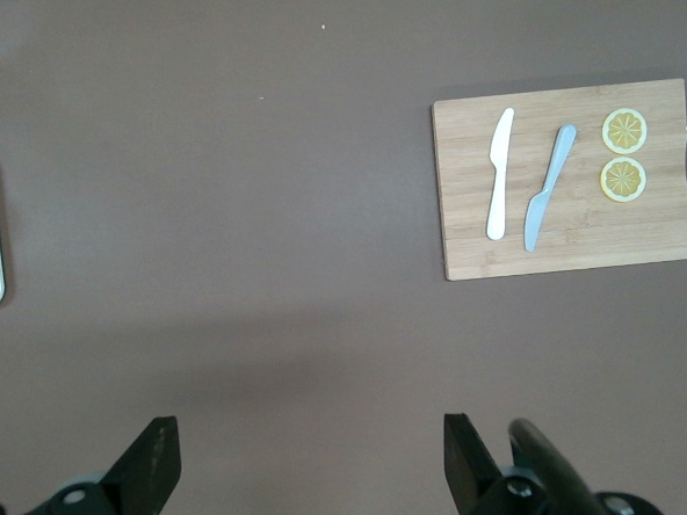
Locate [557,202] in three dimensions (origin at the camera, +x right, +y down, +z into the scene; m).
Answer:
(0.282, -0.073, 0.591)

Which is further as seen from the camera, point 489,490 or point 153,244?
point 153,244

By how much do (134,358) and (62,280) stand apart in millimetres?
148

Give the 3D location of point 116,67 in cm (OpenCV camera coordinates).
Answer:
(-30.9, -25.8, 60.4)

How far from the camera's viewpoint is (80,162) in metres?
0.609

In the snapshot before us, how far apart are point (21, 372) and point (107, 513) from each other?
666 mm

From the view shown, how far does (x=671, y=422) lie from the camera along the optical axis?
60.8cm

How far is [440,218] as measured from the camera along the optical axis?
604 mm

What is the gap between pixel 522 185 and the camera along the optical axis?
0.591 meters

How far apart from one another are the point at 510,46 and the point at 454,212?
0.770 feet

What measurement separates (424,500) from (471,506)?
568 millimetres

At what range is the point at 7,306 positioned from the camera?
0.616 metres

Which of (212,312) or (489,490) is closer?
(489,490)

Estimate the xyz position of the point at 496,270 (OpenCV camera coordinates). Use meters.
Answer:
(0.203, 0.018, 0.597)

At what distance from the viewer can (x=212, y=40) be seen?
1.973 feet

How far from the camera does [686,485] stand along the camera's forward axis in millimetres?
610

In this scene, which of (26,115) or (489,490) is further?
(26,115)

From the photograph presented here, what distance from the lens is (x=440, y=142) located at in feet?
1.938

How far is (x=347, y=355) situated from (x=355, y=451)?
0.135m

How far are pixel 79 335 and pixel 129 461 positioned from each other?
58.8 cm

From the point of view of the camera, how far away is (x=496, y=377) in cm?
60.9
